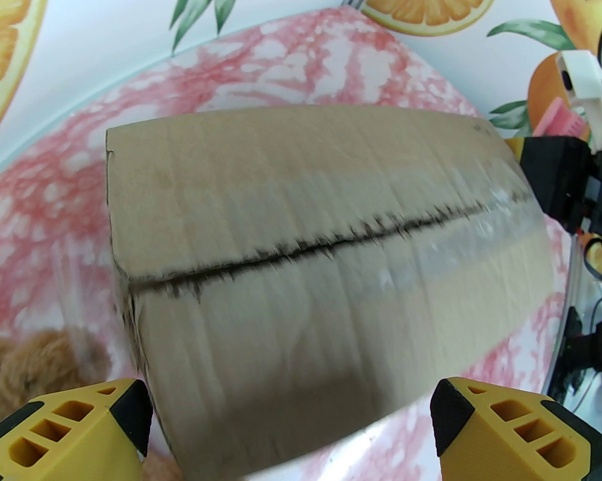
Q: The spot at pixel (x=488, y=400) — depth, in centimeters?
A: Roughly 7.0 cm
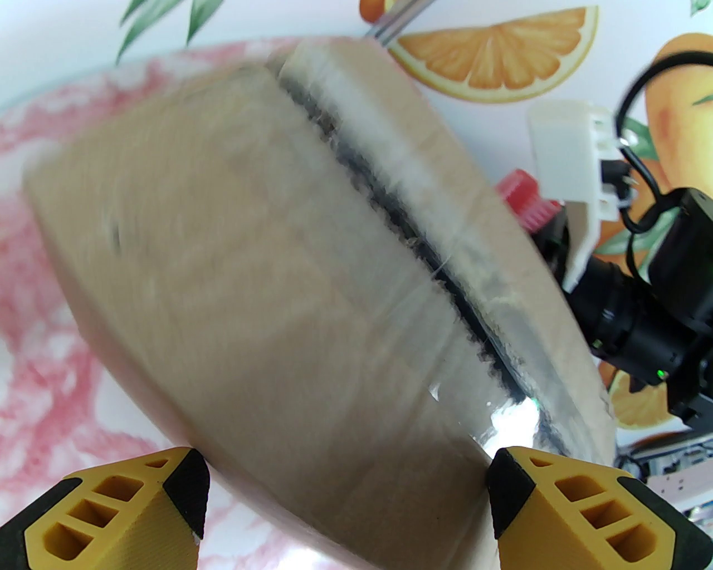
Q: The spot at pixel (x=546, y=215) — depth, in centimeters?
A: Roughly 18.5 cm
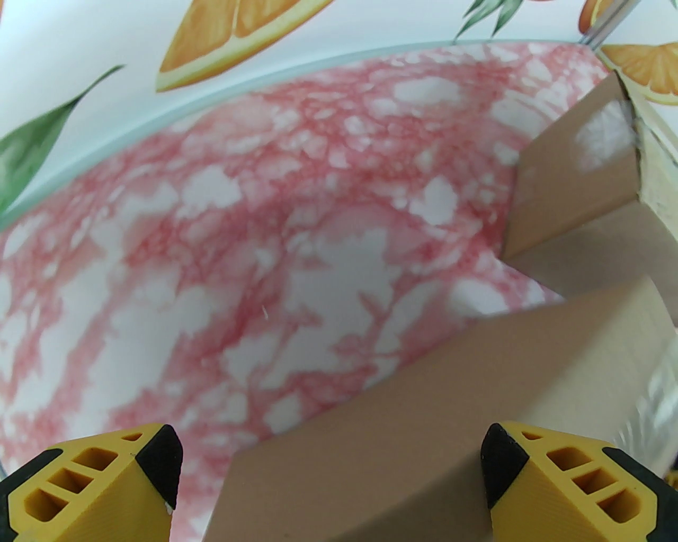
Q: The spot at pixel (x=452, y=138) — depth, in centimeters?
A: Roughly 31.6 cm
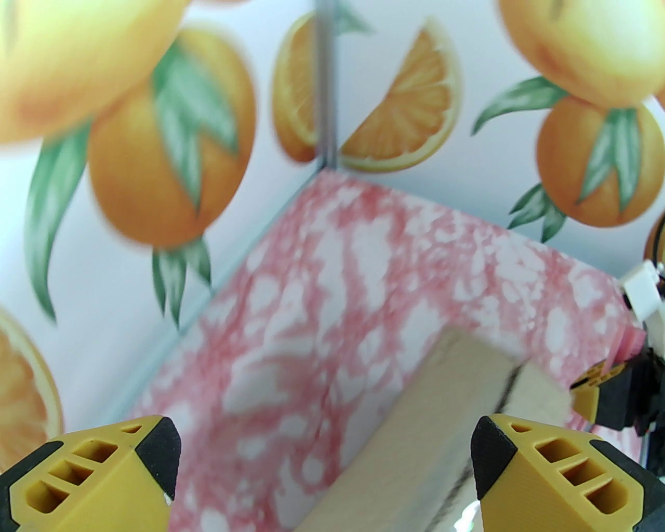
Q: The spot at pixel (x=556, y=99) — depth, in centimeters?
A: Roughly 39.4 cm
